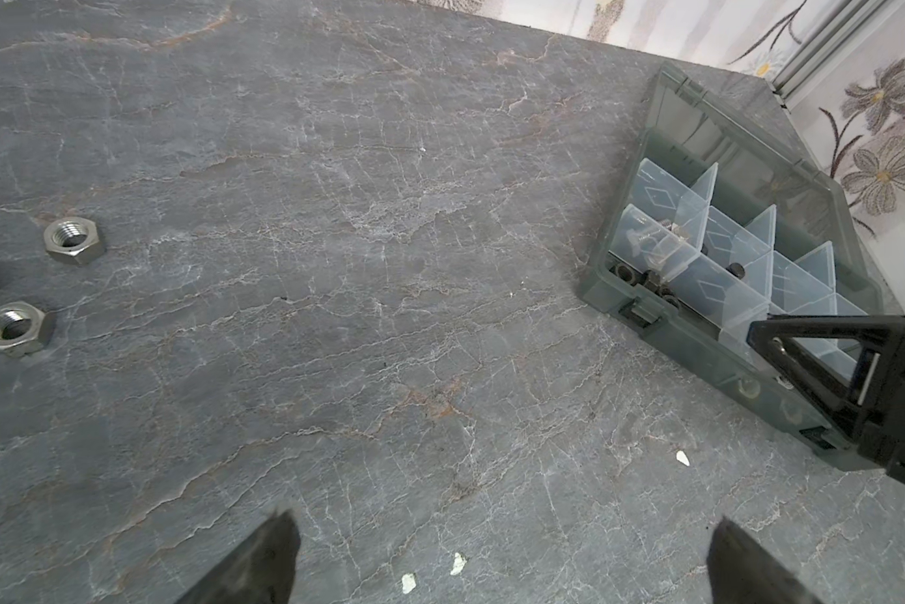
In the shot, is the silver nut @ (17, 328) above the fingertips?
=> yes
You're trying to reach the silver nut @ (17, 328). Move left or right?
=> left
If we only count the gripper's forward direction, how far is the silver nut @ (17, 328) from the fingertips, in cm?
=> 14
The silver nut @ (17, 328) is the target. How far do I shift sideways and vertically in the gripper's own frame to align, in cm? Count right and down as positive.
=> -26, 3
